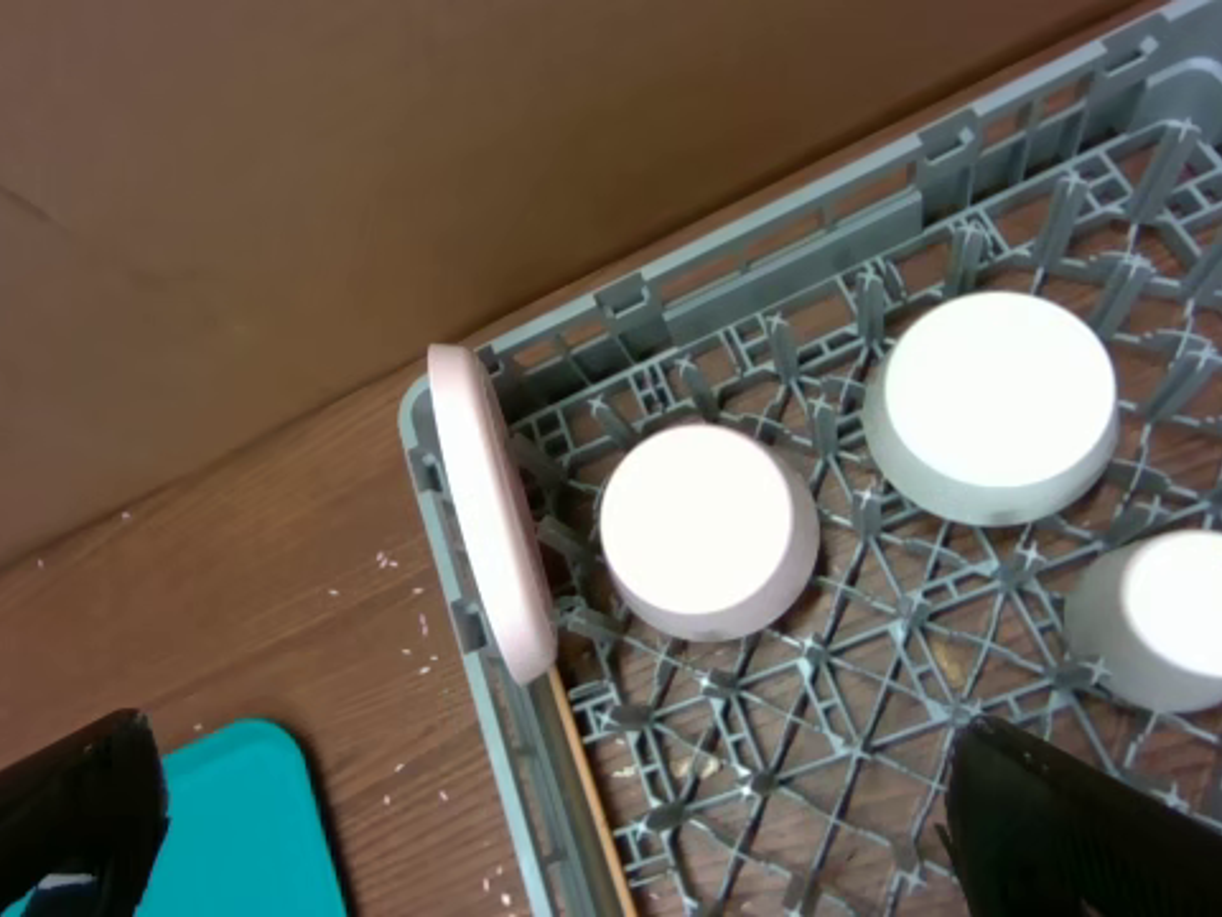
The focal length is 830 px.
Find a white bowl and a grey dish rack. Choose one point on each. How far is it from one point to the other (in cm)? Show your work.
White bowl: pixel (986, 416), depth ≈ 38.0 cm
Grey dish rack: pixel (1146, 187), depth ≈ 44.5 cm
Difference across the image ≈ 17.7 cm
Depth difference = 44.5 - 38.0 = 6.5 cm
Distance = sqrt(difference across the image^2 + depth difference^2) = sqrt(17.7^2 + 6.5^2) = 18.9 cm
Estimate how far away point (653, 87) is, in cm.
44.5
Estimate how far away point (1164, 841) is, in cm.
6.4
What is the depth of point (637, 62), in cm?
42.6
